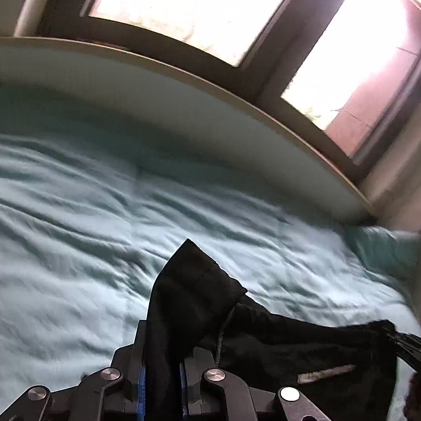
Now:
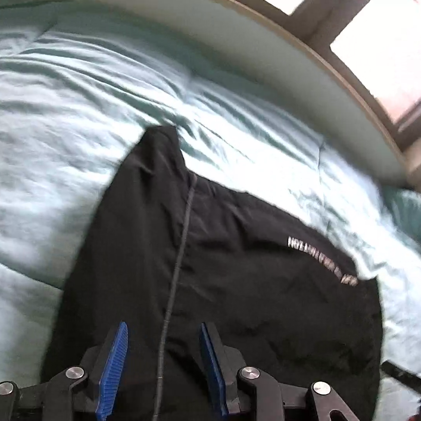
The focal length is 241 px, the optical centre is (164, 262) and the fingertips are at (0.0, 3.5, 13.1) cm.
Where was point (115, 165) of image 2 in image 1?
[74, 347]
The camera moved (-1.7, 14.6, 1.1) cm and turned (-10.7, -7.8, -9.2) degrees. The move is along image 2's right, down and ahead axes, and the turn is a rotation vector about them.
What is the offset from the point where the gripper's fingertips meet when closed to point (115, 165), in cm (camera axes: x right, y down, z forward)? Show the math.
Match in image 1: (74, 347)
Lens distortion: too large to triangulate
Depth by eye ≈ 26.3 cm
Right of the camera ≈ -5.8 cm
Down from the camera ≈ -11.4 cm
Offset = (right, down, depth) − fingertips = (-5.8, -11.4, 26.3) − (0.0, 3.5, 13.1) = (-5.8, -14.9, 13.2) cm
Between the fingers? no
